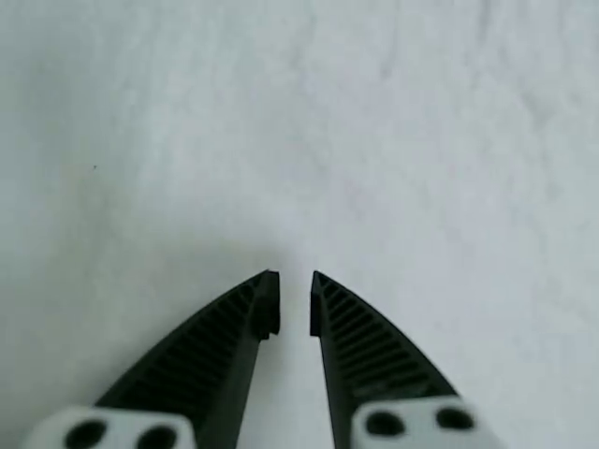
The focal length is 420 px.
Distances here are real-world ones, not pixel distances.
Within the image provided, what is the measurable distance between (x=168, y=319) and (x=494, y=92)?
0.424ft

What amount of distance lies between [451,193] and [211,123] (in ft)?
0.268

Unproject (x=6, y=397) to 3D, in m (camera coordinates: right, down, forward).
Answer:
(-0.090, 0.054, 0.129)

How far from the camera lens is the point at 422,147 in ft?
0.455

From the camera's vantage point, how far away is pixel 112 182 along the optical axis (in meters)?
0.138

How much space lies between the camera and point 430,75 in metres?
0.142

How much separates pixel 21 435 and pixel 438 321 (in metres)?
0.132

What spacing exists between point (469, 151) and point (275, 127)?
0.064m

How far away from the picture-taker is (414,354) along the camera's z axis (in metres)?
0.094

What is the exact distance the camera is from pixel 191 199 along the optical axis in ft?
0.449

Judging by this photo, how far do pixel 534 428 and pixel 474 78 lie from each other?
11.2 centimetres

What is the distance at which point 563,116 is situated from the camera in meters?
0.140

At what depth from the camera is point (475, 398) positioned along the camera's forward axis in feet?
0.421

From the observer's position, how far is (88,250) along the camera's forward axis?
13.5 centimetres

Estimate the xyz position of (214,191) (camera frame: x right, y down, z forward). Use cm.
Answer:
(-2.7, -1.0, 13.7)

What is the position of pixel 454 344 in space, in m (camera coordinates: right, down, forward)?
(0.048, 0.037, 0.131)

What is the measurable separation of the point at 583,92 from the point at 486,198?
0.051 meters

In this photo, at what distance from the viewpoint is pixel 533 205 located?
13.6cm
